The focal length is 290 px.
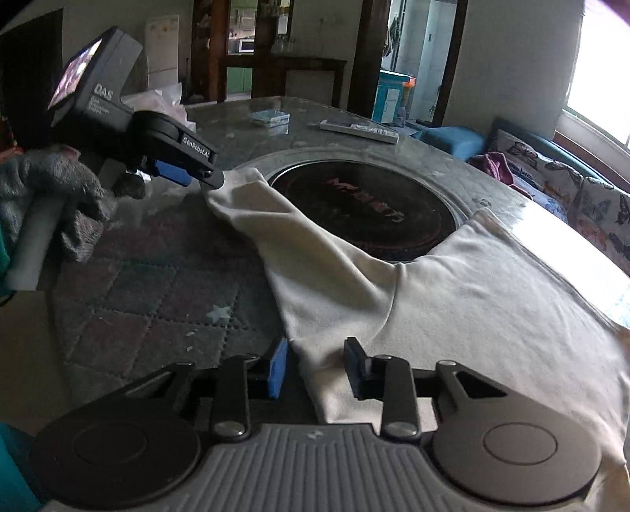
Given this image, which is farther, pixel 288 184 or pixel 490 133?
pixel 490 133

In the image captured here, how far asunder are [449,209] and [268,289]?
0.894 feet

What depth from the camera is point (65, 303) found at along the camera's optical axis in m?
0.170

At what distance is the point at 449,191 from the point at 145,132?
39.5 centimetres

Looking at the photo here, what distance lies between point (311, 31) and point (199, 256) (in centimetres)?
279.5

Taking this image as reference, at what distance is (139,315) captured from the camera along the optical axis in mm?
177

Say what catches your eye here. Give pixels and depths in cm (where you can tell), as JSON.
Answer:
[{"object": "quilted grey table cover", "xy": [157, 299], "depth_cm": 19.0}, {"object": "round black glass hob plate", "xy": [365, 205]}, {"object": "cream knit garment", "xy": [414, 299], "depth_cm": 21.2}]

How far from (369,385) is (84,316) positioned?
8.04 inches

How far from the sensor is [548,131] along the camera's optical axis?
49.03 inches

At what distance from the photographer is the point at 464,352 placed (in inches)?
7.21

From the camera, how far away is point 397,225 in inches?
12.22

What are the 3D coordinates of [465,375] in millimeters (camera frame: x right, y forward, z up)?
(47, 80, -32)

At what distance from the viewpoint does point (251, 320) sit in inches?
7.45

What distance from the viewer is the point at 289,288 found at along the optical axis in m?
0.210

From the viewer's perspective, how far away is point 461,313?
0.210 meters

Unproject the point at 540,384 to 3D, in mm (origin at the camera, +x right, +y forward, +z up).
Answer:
(173, 164, -86)

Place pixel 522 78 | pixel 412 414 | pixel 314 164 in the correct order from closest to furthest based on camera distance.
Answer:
pixel 412 414
pixel 314 164
pixel 522 78

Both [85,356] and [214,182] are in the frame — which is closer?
[85,356]
